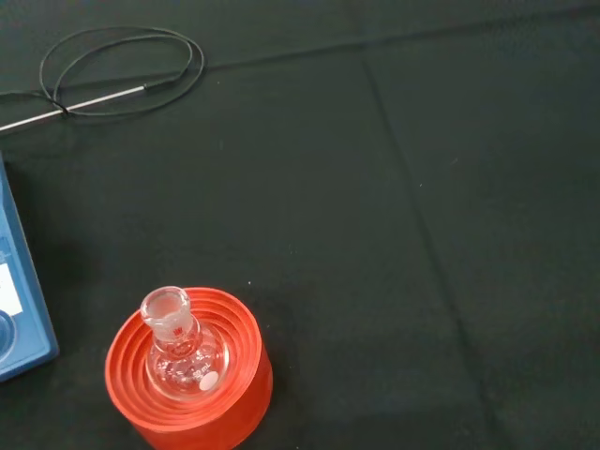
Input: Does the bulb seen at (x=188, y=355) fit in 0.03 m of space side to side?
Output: nope
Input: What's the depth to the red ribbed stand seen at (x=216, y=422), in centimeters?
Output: Around 32.2 cm.
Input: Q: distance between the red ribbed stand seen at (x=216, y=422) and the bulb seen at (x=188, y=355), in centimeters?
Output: It's about 4.1 cm.
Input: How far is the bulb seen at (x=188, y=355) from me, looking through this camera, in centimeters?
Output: 33.4 cm from the camera.
